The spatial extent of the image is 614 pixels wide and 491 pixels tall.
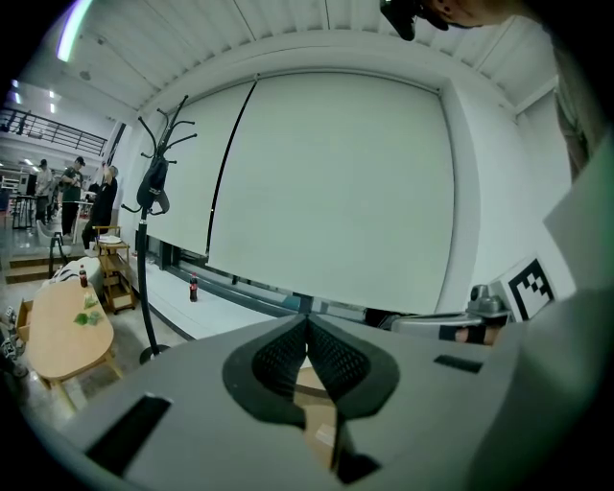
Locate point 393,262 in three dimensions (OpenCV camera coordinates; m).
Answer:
(0.537, 0.108, 0.802)

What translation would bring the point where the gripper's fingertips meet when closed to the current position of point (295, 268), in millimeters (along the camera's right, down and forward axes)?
(-71, 95, 795)

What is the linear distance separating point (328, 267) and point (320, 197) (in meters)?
0.435

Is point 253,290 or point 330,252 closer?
point 330,252

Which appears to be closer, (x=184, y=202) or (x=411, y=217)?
(x=411, y=217)

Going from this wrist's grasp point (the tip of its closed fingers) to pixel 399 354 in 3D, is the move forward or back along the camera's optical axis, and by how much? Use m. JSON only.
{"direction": "back", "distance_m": 0.062}

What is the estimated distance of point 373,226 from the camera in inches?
32.19

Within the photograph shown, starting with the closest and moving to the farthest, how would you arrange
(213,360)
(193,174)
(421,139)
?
(213,360)
(421,139)
(193,174)

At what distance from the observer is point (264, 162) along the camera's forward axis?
931mm

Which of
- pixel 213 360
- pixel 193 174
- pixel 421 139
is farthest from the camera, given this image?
pixel 193 174

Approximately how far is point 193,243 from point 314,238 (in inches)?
41.09

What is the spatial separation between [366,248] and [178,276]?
1.847 m

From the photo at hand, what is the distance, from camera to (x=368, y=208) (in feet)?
2.687

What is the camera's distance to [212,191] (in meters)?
1.021

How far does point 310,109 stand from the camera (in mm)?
857

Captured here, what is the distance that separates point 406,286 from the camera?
0.790 metres

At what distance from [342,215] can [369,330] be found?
0.823 m

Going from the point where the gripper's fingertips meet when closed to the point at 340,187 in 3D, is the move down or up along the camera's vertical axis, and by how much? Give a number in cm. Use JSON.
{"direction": "up", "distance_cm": 40.7}

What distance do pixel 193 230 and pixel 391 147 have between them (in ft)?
5.453

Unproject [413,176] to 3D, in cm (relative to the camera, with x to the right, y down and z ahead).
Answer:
(70.1, -44.1, 76.1)

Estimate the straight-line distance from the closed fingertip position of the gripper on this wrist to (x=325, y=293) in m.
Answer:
0.814

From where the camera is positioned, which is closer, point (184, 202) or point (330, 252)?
point (330, 252)

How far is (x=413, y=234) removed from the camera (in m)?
0.776

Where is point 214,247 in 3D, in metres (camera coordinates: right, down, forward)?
(-0.720, 0.026, 1.031)

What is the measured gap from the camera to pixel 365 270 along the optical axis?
0.832 m

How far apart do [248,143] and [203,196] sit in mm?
571

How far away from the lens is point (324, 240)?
34.25 inches
